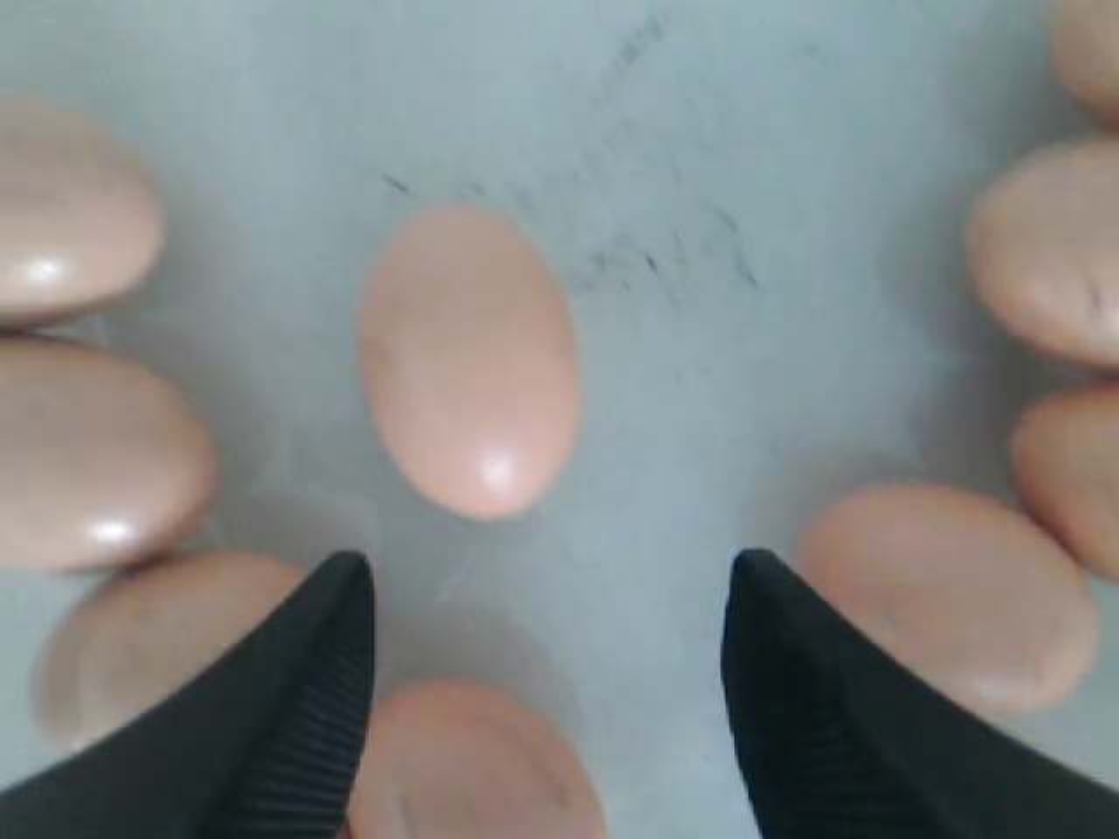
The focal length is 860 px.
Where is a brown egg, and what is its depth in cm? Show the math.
Location: (107, 455)
Edge pixels: (109, 353), (109, 565)
Span in pixels = 565 - 353 = 212 px
Actual span ≈ 4.0 cm
Depth = focal length · actual span / span in pixels = 860 · 4.0 / 212 = 16.2 cm
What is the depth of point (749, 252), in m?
0.205
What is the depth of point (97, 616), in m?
0.162
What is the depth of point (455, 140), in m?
0.199
